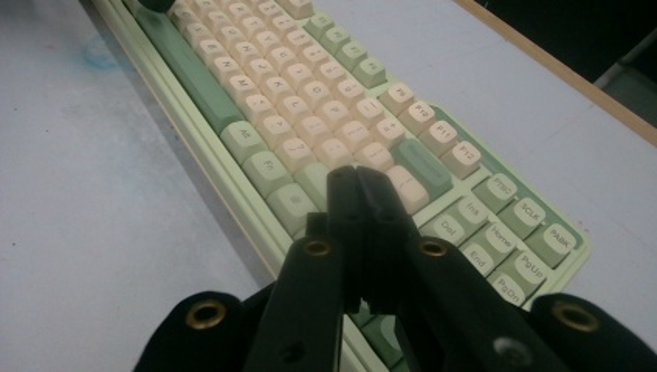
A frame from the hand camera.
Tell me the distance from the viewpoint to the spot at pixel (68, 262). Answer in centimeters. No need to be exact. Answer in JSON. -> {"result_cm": 15}
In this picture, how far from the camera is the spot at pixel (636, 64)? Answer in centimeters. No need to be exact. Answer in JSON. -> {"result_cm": 125}
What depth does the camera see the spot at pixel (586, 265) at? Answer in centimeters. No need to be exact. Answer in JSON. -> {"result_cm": 22}
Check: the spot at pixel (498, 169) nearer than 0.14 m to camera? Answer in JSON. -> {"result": false}
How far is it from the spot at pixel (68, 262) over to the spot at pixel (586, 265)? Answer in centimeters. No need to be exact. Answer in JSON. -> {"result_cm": 29}
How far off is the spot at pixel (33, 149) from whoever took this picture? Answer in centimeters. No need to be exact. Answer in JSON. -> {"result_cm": 17}
